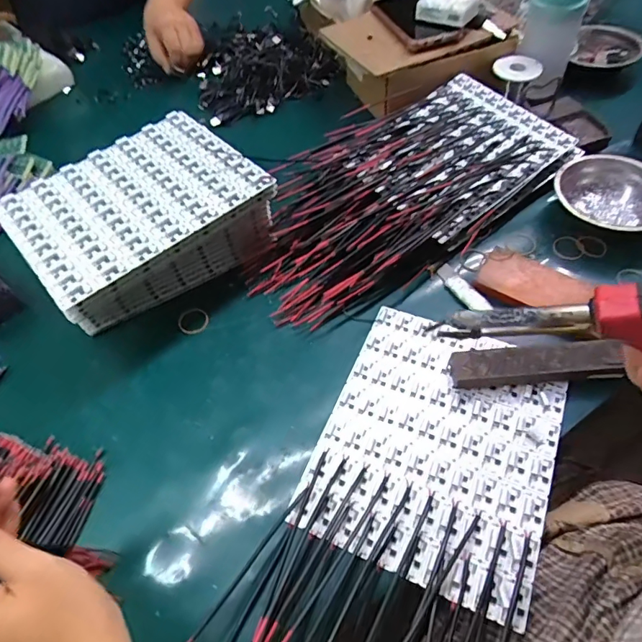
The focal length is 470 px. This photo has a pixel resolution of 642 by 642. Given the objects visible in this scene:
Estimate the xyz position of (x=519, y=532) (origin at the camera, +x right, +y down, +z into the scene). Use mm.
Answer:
(160, 171, 377)

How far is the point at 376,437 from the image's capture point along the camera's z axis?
0.431 m

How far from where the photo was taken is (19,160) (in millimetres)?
641

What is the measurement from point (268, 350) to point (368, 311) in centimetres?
11.9

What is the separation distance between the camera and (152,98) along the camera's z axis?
79.4 centimetres

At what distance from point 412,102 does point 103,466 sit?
59.2 centimetres

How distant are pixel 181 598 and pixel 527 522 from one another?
0.931 ft

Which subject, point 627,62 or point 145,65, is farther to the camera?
point 145,65

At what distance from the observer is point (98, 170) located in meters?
0.523

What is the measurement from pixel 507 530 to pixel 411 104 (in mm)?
539

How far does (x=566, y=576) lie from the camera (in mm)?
392

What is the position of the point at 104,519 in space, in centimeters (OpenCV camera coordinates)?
(-19.0, 17.3, 40.8)

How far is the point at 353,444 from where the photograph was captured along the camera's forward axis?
16.89 inches

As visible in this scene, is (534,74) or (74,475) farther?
(534,74)

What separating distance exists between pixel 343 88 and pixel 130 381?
1.934 feet

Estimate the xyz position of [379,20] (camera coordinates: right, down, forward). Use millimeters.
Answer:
(87, -446, 692)

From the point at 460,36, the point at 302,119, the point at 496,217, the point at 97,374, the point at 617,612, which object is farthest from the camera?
the point at 302,119

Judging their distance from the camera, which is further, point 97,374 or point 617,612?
point 97,374

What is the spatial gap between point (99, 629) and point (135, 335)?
0.313 metres

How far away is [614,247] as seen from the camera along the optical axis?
53.5 cm

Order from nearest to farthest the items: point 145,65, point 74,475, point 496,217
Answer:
point 74,475 < point 496,217 < point 145,65

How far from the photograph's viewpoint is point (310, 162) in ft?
1.914

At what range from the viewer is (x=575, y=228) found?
0.554 meters
